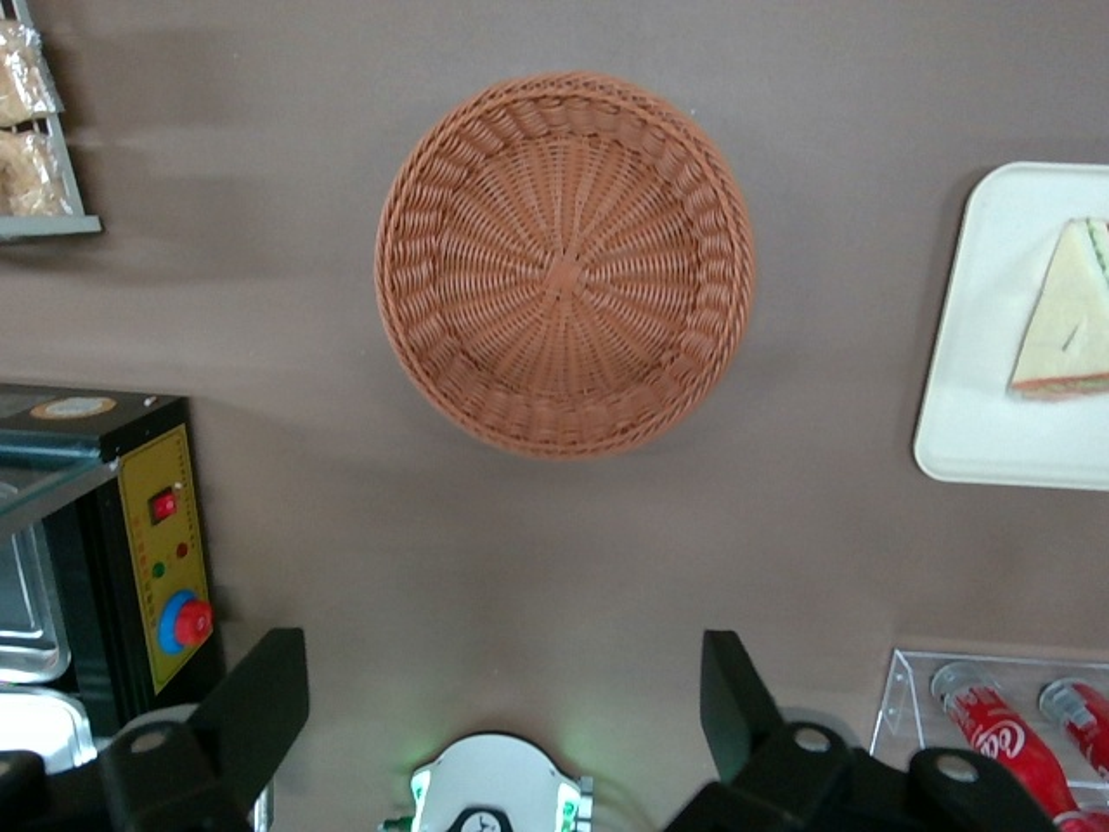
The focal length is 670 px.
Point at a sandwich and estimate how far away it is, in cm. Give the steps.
Pixel: (1063, 312)
Opposite edges: (1058, 241), (1058, 397)
Size in the image = 397 - 241 = 156 px
Actual size ≈ 13.1 cm
Depth = focal length · actual size / size in the image = 670 · 13.1 / 156 = 56.3 cm
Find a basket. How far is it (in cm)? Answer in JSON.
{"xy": [564, 264], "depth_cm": 55.4}
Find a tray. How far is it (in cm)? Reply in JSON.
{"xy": [988, 399], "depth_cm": 57.9}
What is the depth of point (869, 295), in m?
0.560
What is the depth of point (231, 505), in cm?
66.6
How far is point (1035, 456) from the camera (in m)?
0.591
